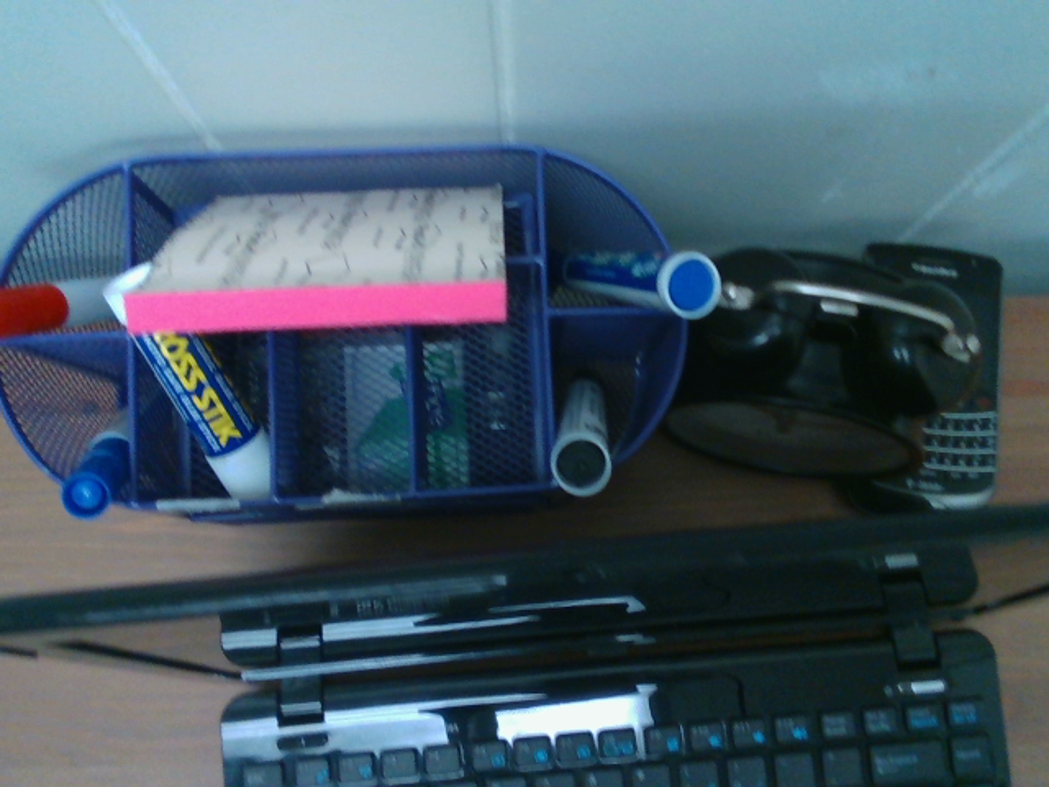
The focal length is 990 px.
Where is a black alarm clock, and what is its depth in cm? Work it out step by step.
Location: (821, 359)
Edge pixels: (691, 334), (956, 402)
Size in pixels = √((956 − 691)² + (402 − 334)²) = 274 px
Physical size ≈ 8.4 cm
Distance = focal length × physical size ÷ size in pixels = 990 × 8.4 ÷ 274 = 30.4 cm
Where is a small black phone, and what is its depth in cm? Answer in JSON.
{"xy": [956, 474], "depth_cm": 38.1}
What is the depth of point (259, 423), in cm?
32.1
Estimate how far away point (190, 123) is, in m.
0.311
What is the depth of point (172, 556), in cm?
42.7
